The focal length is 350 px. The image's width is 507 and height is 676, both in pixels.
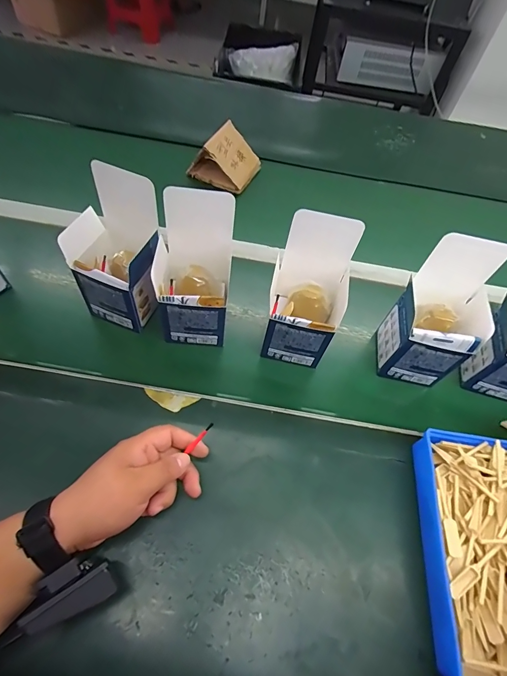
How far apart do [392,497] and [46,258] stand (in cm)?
87.8

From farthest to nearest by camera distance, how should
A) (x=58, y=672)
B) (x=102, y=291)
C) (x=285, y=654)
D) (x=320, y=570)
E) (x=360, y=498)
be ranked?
(x=102, y=291), (x=360, y=498), (x=320, y=570), (x=285, y=654), (x=58, y=672)

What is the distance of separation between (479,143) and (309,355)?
0.772 metres

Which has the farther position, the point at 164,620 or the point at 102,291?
the point at 102,291

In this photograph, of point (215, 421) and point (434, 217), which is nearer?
point (215, 421)

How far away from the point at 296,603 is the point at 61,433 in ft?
1.076

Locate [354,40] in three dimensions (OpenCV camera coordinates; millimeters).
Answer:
(480, -1415, 1720)

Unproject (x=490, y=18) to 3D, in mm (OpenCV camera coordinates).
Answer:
(1037, -1399, 1597)

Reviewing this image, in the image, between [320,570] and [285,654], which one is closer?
[285,654]

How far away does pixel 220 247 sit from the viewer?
439 millimetres

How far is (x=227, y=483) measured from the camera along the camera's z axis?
0.394 metres

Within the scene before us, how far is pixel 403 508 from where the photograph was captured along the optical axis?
0.393 meters

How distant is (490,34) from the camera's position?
1.610 meters

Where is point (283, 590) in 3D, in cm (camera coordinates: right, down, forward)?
(3.0, 25.3, 34.3)

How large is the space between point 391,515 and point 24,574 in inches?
14.09

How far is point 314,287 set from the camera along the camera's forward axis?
447 mm

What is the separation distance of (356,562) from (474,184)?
30.33 inches

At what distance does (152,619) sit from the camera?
0.318 metres

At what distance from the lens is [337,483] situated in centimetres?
40.1

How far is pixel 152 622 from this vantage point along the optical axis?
316 millimetres

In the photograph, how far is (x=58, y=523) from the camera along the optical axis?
283 mm

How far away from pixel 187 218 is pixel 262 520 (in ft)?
1.158

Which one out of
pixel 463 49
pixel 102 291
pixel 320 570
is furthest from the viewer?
pixel 463 49
